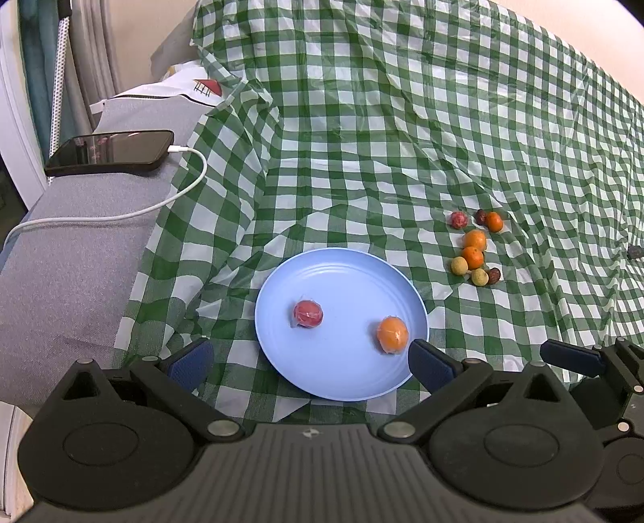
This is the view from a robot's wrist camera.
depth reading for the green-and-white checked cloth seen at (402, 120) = 0.547 meters.
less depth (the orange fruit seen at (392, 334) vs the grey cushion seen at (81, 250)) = The grey cushion.
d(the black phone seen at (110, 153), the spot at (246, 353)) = 0.271 meters.
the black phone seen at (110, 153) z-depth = 0.257 meters.
